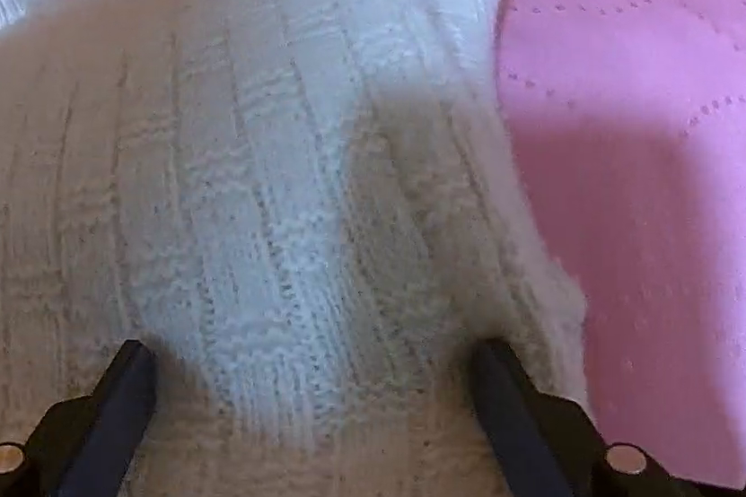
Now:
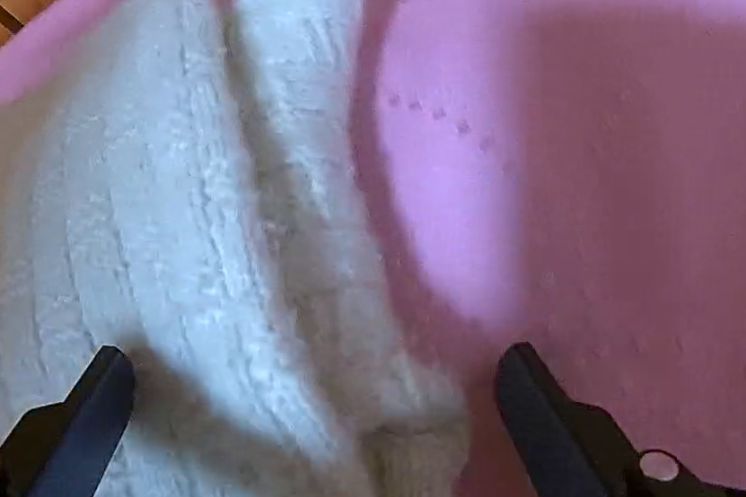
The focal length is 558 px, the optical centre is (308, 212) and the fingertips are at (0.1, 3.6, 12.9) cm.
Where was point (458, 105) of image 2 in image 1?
[567, 90]
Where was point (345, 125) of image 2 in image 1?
[492, 83]
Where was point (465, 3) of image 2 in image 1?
[569, 24]
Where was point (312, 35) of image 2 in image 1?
[475, 3]
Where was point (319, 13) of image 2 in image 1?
out of view
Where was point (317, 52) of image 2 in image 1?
[479, 17]
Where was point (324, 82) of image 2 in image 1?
[483, 43]
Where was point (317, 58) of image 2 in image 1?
[479, 22]
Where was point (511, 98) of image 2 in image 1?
[610, 97]
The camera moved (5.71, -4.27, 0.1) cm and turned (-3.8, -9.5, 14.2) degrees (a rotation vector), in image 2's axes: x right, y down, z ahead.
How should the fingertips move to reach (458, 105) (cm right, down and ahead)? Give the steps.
Match in image 1: (567, 90)
Lens distortion: too large to triangulate
Estimated depth ≈ 14.6 cm
Right of the camera ≈ 4.1 cm
Down from the camera ≈ -2.9 cm
Offset = (right, down, depth) - fingertips = (4.1, -2.9, 14.6) - (0.1, 3.6, 12.9) = (4.0, -6.5, 1.7) cm
Between the fingers? no
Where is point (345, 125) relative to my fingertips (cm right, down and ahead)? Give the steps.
Match in image 1: (492, 83)
Lens distortion: small
Without the rotation = (492, 83) rotated by (3.8, 9.5, -14.2) degrees = (559, -24)
Disparity in x = 559 - 345 = 214 px
Pixels from centre = 559 - 308 = 251 px
Depth = (focal length × move right - pixels from centre × move ahead) / disparity = (558 × 5.71 - 251 × 0.1) / 214 = (3186.18 - 25.1) / 214 = 3161.08 / 214 = 14.8 cm
Right of the camera = (x - centre x) × depth / focal length = (345 - 308) × 14.8 / 558 = 1.0 cm
Down from the camera = (y - centre y) × depth / focal length = (125 - 212) × 14.8 / 558 = -2.3 cm
Offset = (right, down, depth) - fingertips = (1.0, -2.3, 14.8) - (0.1, 3.6, 12.9) = (0.9, -5.9, 1.9) cm
Between the fingers? no
